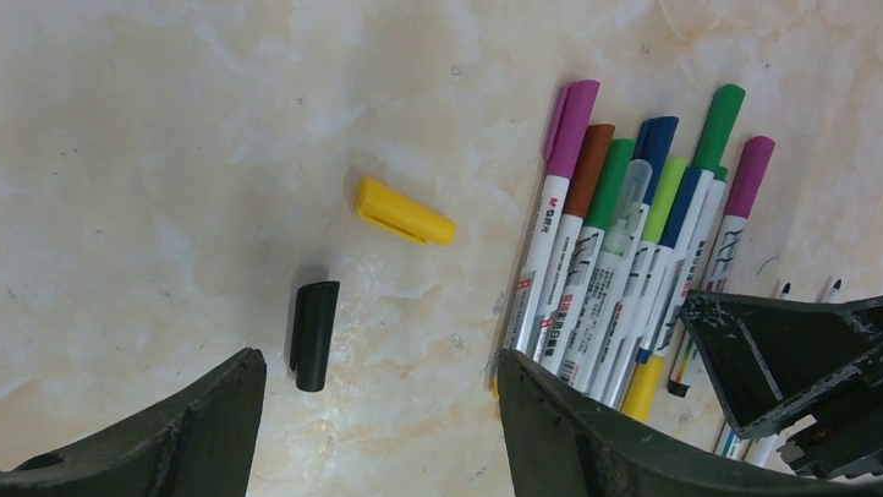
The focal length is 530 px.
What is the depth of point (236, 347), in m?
0.192
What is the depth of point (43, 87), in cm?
15.4
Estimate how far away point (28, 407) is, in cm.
16.9
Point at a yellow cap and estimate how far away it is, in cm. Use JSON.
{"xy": [387, 208], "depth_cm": 19.3}
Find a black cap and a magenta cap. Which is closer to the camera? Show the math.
Black cap: pixel (318, 294), depth ≈ 18.9 cm
Magenta cap: pixel (577, 94), depth ≈ 21.8 cm
Comparison: 18.9 < 21.8
Closer to the camera: black cap
